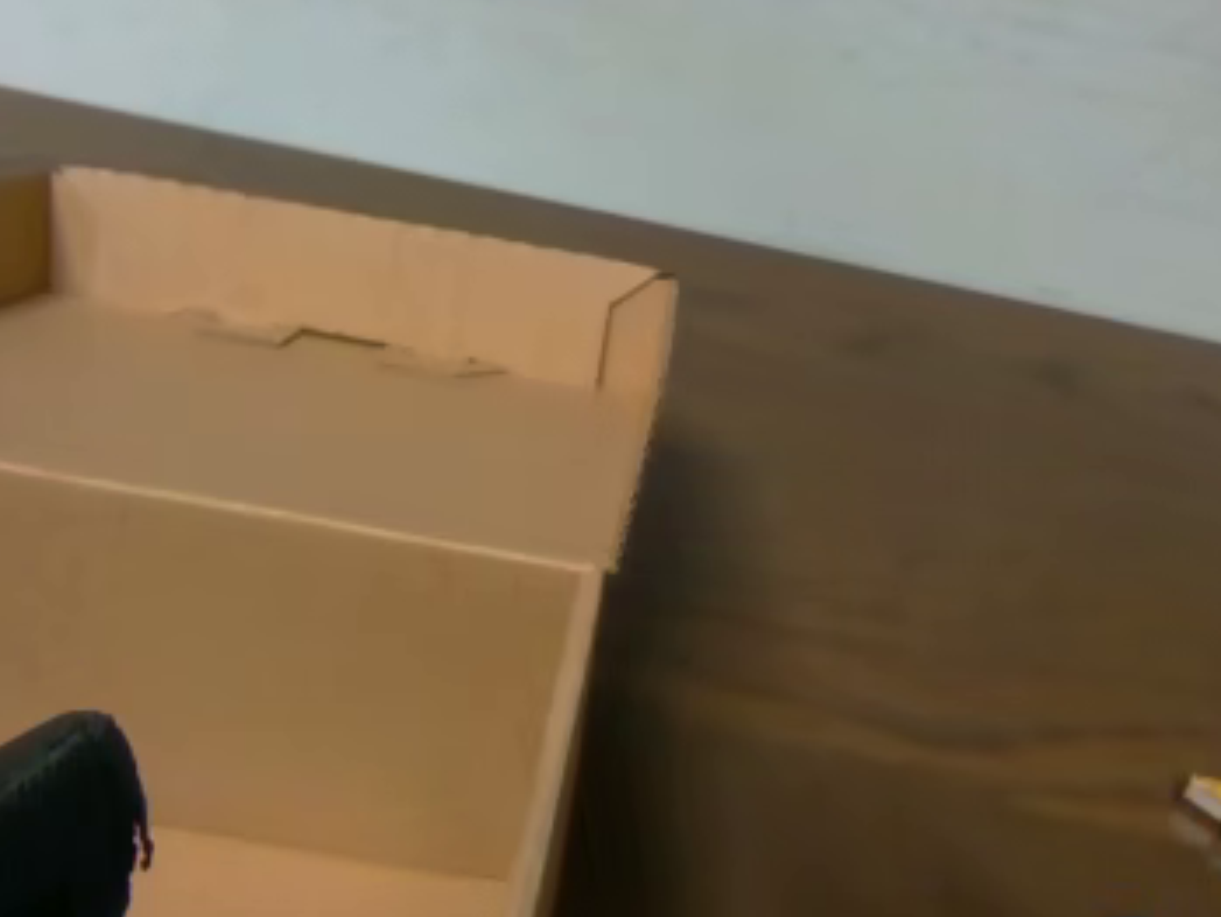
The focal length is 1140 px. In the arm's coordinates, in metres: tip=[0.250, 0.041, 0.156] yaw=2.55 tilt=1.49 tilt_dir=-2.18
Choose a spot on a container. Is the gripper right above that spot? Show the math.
Container: at (166, 519)
Spot straight below the gripper: below the picture
Gap right in the picture ≈ -0.097 m
Gap up in the picture ≈ 0.121 m
Picture right, in the arm's axes = (cos(yaw), sin(yaw)) = (cos(2.55), sin(2.55)) = (-0.830, 0.558)
Picture up, in the arm's axes = (-sin(yaw), cos(yaw)) = (-0.558, -0.830)
Move = gap right × picture right + gap up × picture up = -0.097 × (-0.830, 0.558) + 0.121 × (-0.558, -0.830) = (0.013, -0.155) m
New position = tip + move = (0.250, 0.041) + (0.013, -0.155) = (0.263, -0.114) m
Length of the move = √(0.013² + (-0.155)²) = 0.156 m
Lined up (within 0.02 m)? 0.156 ≥ 0.02, so no
